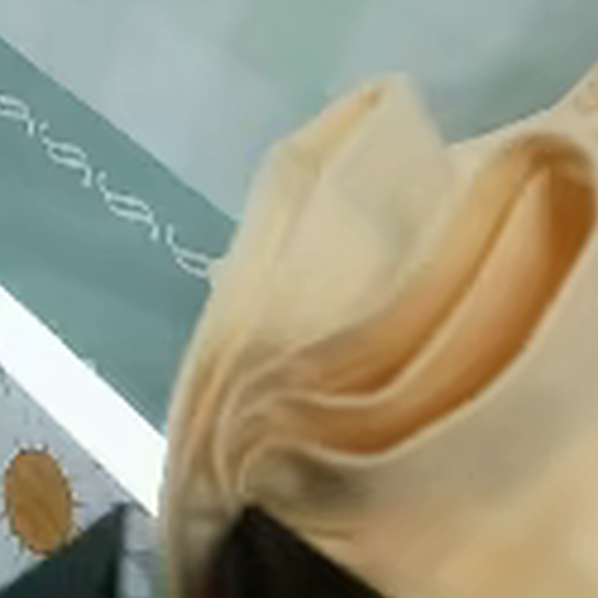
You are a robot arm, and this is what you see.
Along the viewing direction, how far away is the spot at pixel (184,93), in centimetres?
Depth: 34.6 cm.
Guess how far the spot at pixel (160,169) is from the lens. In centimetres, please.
Maybe 35.3 cm.
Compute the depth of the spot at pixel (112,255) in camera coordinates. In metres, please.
That's 0.368 m.
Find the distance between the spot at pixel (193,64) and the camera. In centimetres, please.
Looks like 34.2 cm.
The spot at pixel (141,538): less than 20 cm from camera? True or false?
False.
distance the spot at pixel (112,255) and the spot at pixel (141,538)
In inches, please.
Around 3.8 in, point to point.
